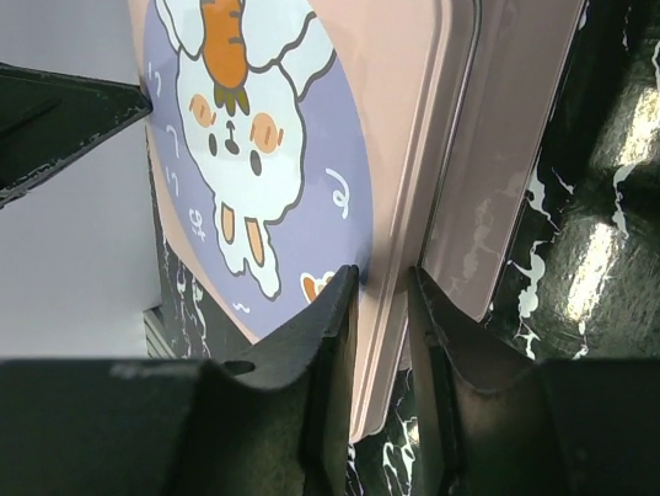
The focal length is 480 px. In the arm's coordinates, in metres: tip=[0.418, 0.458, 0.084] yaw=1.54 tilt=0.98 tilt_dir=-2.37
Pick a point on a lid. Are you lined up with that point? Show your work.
Lid: pixel (304, 43)
Going straight down, the gripper lands at: (381, 278)
Offset right in the picture ≈ -0.023 m
Offset up in the picture ≈ 0.070 m
Picture right, in the arm's axes = (cos(yaw), sin(yaw)) = (cos(1.54), sin(1.54)) = (0.031, 1.000)
Picture up, in the arm's axes = (-sin(yaw), cos(yaw)) = (-1.000, 0.031)
Move = offset right × picture right + offset up × picture up = -0.023 × (0.031, 1.000) + 0.070 × (-1.000, 0.031) = (-0.071, -0.021) m
New position = tip + move = (0.418, 0.458) + (-0.071, -0.021) = (0.347, 0.437) m
Distance to move = √((-0.071)² + (-0.021)²) = 0.074 m
Lined up (within 0.02 m)? 0.074 ≥ 0.02, so no
